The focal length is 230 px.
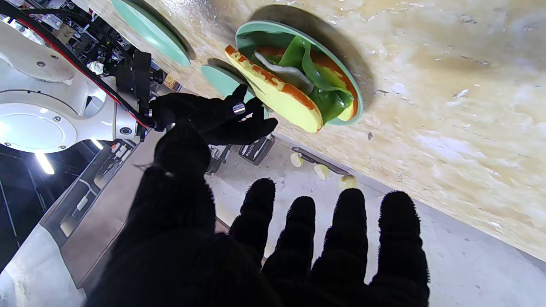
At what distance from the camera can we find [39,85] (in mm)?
219

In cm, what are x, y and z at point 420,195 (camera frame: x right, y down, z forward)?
(29.2, 7.5, 45.2)

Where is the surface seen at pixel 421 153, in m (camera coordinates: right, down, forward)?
(0.202, -0.005, 0.311)

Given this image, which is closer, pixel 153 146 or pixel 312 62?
pixel 312 62

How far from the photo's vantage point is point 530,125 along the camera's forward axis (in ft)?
0.58

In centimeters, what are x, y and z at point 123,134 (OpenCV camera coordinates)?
(-18.4, -2.9, 29.0)

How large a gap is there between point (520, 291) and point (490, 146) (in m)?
0.40

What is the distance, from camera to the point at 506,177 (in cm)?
24.8

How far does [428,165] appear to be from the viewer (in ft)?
1.08

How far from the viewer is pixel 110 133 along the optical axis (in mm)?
277

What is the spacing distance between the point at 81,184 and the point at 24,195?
3066 mm

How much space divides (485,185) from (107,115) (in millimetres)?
460

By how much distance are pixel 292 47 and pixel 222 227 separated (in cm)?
60.1

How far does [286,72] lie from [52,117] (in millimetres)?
236

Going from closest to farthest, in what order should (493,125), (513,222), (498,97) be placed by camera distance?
(498,97) → (493,125) → (513,222)

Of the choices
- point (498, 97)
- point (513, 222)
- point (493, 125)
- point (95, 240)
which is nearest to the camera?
point (498, 97)

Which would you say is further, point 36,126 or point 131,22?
point 131,22

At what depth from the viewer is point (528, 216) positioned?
0.29m

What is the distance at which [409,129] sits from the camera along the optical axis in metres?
0.28

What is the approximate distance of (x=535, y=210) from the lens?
0.27m

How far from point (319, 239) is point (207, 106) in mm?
447

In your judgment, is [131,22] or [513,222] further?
[131,22]

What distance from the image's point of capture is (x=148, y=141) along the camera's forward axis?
906 mm
